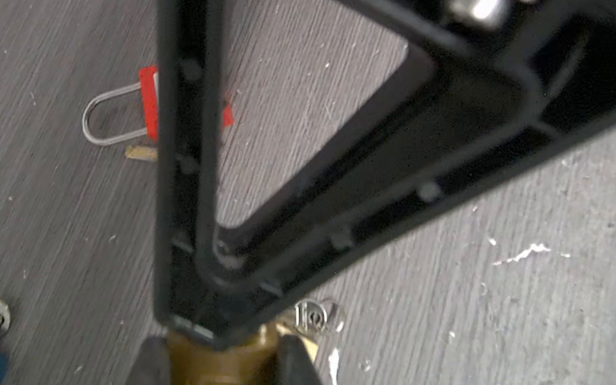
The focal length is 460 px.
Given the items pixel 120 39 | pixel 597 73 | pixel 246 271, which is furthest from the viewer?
pixel 120 39

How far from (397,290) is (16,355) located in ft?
0.649

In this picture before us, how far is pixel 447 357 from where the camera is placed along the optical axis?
0.237 metres

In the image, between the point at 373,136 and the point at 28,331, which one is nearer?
the point at 373,136

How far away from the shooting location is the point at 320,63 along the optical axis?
0.851 feet

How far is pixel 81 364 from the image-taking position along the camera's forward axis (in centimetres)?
23.8

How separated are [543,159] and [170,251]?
0.054 meters

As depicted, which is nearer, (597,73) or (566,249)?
(597,73)

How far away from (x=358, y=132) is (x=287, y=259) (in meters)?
0.025

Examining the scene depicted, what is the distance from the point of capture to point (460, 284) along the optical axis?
24.2 centimetres

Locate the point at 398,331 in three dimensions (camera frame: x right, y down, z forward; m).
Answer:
(0.038, 0.057, 0.239)

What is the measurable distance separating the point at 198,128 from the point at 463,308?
0.663 ft

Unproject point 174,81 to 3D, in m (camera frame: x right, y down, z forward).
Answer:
(-0.017, -0.014, 0.058)

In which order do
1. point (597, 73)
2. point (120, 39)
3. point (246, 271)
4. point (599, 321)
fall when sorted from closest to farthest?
point (597, 73) < point (246, 271) < point (599, 321) < point (120, 39)

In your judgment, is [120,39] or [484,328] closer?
[484,328]

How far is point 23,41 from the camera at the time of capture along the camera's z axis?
0.269 meters

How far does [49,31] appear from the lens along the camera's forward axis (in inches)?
10.63

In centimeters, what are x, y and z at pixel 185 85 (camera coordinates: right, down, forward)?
(-1.6, -1.3, 5.9)

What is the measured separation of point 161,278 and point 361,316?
0.172 metres

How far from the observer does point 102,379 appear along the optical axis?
9.36 inches

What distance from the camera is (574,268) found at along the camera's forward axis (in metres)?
0.242

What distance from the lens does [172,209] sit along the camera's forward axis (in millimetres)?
72

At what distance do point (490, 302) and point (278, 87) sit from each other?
0.138 metres
